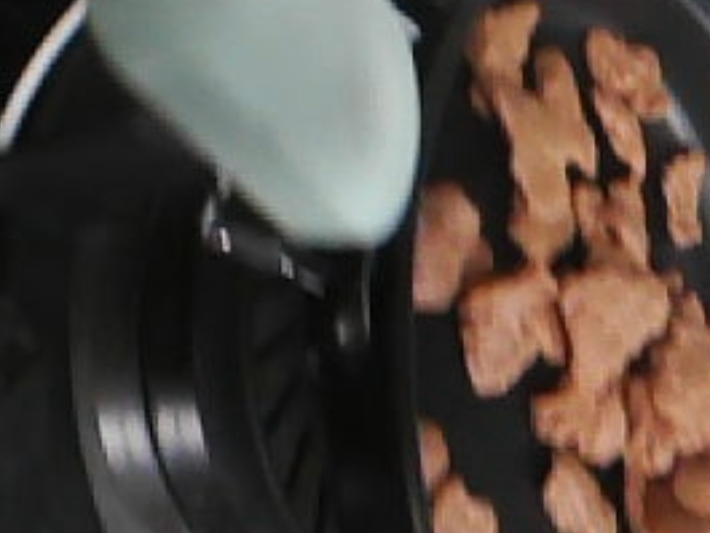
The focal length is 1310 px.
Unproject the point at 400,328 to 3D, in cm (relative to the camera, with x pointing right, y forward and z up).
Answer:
(0.6, 18.2, -0.8)

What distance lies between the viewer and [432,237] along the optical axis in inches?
8.56

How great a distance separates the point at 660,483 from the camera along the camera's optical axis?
0.847 feet

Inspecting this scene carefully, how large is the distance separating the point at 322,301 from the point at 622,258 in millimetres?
84

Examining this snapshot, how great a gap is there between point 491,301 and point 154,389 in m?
0.063

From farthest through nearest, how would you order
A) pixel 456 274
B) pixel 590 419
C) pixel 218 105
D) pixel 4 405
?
pixel 590 419
pixel 456 274
pixel 218 105
pixel 4 405

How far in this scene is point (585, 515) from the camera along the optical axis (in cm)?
24.5

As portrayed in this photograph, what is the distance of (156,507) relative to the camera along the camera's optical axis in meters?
0.242

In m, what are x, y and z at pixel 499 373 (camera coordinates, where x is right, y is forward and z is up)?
(0.025, 0.228, -0.018)

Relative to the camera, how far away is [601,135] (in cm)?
26.5

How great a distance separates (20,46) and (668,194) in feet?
0.454

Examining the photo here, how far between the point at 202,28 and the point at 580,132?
0.484 ft

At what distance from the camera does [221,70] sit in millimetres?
124

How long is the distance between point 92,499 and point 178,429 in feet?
0.061

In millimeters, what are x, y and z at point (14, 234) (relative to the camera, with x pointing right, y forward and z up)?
(-56, 225, 6)

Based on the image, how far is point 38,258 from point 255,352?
40 mm

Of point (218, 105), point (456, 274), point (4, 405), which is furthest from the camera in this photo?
point (456, 274)

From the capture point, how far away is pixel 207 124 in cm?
13.0

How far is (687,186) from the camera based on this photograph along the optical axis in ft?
0.955

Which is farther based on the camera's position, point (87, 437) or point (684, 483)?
point (684, 483)

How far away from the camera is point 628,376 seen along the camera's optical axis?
252 millimetres

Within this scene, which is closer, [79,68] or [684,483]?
[79,68]

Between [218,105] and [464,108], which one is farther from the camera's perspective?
[464,108]
